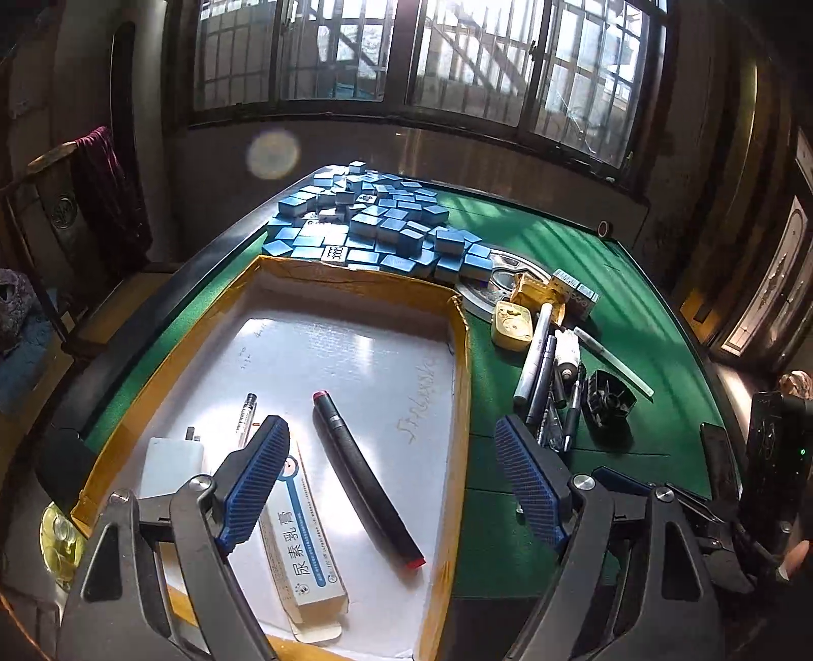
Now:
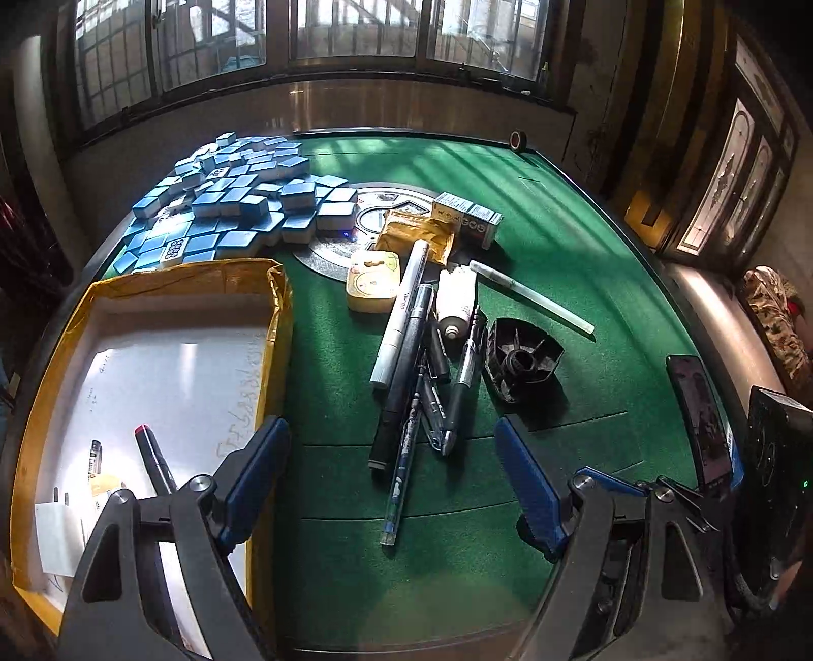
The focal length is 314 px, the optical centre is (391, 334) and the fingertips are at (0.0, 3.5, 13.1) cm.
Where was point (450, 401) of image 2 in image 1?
[567, 419]
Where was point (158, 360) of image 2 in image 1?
[326, 340]
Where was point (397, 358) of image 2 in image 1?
[535, 382]
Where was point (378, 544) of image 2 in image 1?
[514, 513]
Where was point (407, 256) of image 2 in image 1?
[536, 313]
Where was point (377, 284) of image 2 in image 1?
[517, 329]
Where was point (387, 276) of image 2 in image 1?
[523, 325]
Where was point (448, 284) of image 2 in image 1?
[562, 340]
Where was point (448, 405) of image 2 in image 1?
[565, 421]
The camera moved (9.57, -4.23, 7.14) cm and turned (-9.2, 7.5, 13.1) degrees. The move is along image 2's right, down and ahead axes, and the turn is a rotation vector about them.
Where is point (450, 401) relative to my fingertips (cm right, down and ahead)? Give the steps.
Match in image 1: (567, 419)
Lens distortion: too large to triangulate
Depth by eye ≈ 19.5 cm
Right of the camera ≈ 3.8 cm
Down from the camera ≈ 4.3 cm
Offset = (right, down, depth) - fingertips = (3.8, 4.3, 19.5) - (0.0, 3.5, 13.1) = (3.8, 0.8, 6.4) cm
Between the fingers? no
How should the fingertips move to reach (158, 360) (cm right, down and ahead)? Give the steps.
Match in image 1: (326, 340)
Lens distortion: too large to triangulate
Depth by eye ≈ 20.5 cm
Right of the camera ≈ -19.1 cm
Down from the camera ≈ 2.1 cm
Offset = (right, down, depth) - fingertips = (-19.1, 2.1, 20.5) - (0.0, 3.5, 13.1) = (-19.1, -1.4, 7.4) cm
Between the fingers? no
